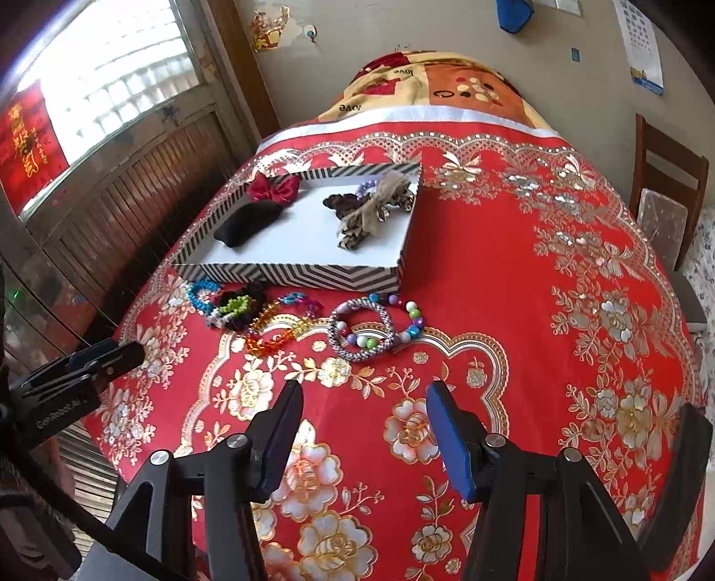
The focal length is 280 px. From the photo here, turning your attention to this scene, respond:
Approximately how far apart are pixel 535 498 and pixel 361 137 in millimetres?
602

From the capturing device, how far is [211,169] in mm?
639

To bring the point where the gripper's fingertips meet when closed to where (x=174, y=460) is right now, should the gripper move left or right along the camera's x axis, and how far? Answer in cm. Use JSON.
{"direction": "left", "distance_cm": 5.9}

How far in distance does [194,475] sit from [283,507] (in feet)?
0.463

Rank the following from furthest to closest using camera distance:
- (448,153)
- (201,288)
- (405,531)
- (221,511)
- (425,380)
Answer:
(448,153), (201,288), (425,380), (405,531), (221,511)

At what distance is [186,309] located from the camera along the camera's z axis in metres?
0.323

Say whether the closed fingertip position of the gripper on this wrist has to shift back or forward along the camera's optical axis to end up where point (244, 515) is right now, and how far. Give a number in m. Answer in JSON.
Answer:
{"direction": "back", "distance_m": 0.080}

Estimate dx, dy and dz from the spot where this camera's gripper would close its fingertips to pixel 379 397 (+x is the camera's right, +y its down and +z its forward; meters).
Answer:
(0.014, 0.026, 0.077)

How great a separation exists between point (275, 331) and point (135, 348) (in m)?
0.140

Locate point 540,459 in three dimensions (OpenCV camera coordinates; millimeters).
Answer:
(58, 45, 65)

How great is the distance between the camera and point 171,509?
0.046 m

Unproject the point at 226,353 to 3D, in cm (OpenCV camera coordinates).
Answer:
(-13.9, 3.8, 26.3)

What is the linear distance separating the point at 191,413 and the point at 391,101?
2.170ft

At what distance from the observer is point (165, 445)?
209 mm

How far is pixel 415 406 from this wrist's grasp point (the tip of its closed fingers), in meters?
0.083

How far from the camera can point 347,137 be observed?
48.2 centimetres

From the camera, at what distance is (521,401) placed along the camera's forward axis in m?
0.176

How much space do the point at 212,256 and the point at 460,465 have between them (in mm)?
422

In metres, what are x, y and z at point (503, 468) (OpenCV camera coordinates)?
(0.040, 0.043, 0.062)

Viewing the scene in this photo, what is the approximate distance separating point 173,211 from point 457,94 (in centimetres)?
74.8

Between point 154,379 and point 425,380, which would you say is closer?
point 425,380

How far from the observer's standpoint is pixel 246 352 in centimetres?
25.8

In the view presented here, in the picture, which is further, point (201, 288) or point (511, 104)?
point (511, 104)

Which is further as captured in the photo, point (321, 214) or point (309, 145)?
point (309, 145)

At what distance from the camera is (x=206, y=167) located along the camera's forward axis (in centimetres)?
61.8

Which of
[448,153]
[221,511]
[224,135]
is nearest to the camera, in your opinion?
[221,511]

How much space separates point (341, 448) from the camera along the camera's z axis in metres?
0.187
